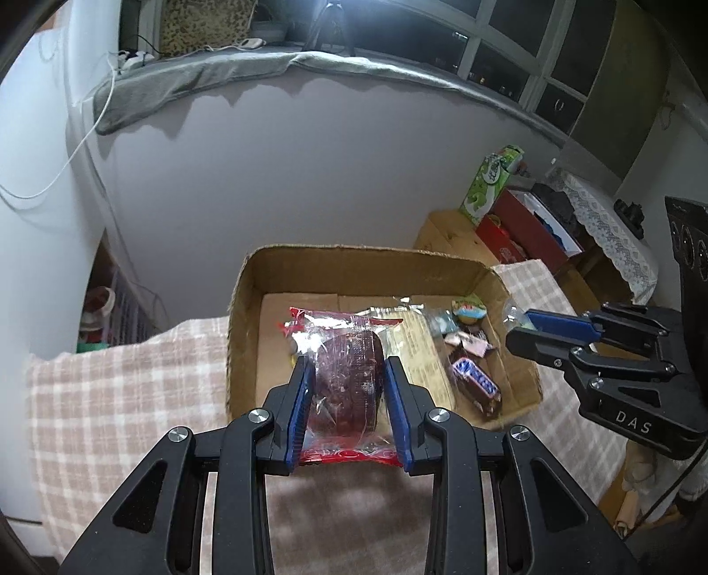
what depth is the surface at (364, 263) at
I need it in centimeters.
25.7 centimeters

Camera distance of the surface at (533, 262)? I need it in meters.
0.407 meters

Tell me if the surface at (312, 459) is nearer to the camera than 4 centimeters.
no

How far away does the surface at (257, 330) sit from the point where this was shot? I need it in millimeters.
239 millimeters

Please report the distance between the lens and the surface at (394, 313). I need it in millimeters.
238 millimeters

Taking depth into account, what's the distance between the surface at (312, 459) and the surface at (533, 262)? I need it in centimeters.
48.1 centimeters

